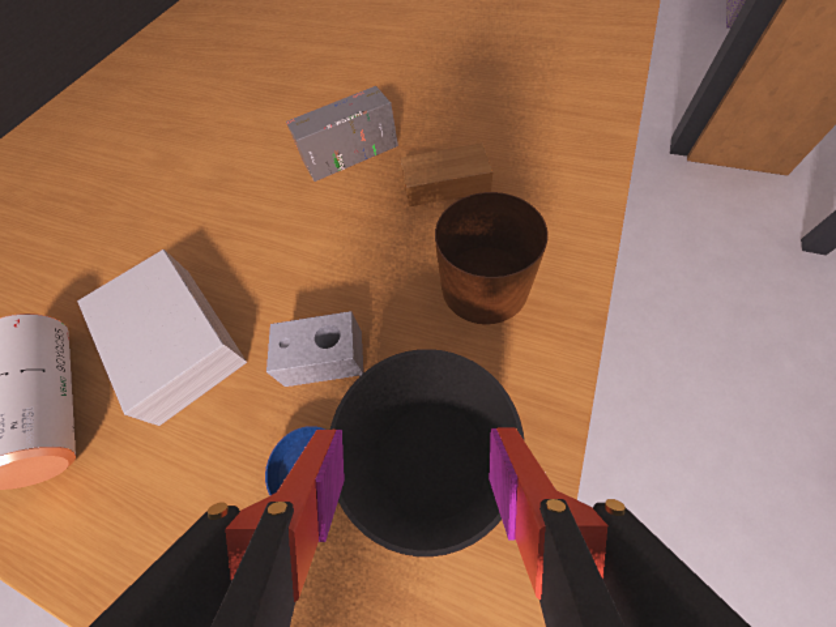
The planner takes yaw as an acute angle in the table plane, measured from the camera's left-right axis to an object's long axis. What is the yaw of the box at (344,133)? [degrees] ~28°.
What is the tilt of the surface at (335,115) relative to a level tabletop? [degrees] ~0°.
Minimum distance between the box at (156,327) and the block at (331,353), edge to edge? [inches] ~1.4 inches.
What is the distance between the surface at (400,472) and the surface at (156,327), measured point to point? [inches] ~9.0 inches.
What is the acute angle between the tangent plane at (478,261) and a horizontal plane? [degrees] ~0°.
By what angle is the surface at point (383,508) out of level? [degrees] ~78°.
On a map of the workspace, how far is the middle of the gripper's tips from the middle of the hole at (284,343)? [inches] ~5.9 inches.
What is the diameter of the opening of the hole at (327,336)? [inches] ~0.8 inches.
